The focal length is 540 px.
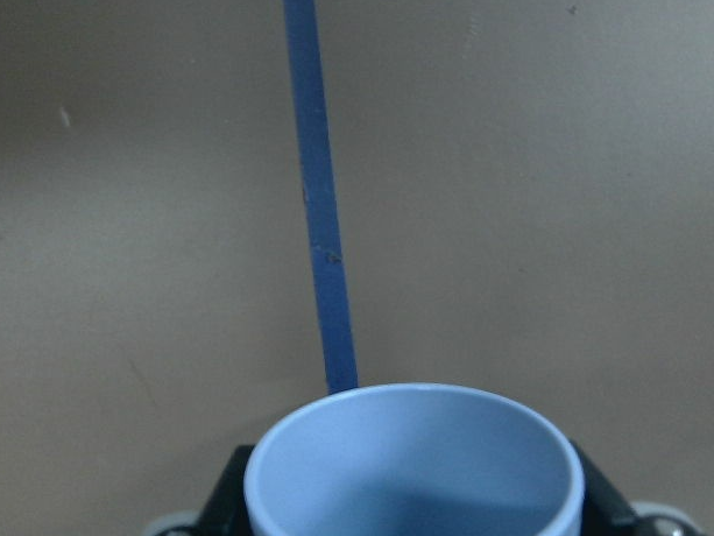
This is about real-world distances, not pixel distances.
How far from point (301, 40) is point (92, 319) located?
0.113 meters

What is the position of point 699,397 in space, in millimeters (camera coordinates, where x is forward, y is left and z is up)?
(196, -125, -47)

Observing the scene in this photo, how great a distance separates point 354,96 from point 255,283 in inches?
2.78

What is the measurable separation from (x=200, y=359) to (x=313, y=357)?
1.44 inches

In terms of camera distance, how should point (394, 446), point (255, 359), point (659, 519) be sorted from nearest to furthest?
1. point (659, 519)
2. point (394, 446)
3. point (255, 359)

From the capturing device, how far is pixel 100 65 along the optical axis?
6.75 inches

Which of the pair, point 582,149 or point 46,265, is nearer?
point 46,265

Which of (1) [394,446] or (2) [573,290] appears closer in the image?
(1) [394,446]

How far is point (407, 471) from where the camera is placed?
0.515 ft

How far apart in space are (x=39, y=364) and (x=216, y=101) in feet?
0.328

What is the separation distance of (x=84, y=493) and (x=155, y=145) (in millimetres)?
113

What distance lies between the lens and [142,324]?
0.173 metres

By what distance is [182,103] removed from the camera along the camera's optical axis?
6.87 inches

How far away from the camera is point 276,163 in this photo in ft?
0.584

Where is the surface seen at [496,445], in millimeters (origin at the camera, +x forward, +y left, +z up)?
(153, -40, -50)

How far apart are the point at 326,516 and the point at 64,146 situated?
0.138m

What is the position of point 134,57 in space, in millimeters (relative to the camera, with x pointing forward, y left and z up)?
(173, 71, 67)

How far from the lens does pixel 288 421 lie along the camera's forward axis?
152 millimetres

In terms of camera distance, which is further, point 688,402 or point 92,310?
point 688,402

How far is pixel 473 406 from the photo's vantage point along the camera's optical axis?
0.524 feet

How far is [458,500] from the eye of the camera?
0.154m

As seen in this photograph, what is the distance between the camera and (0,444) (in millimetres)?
169

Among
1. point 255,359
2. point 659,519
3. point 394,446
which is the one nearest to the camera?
point 659,519
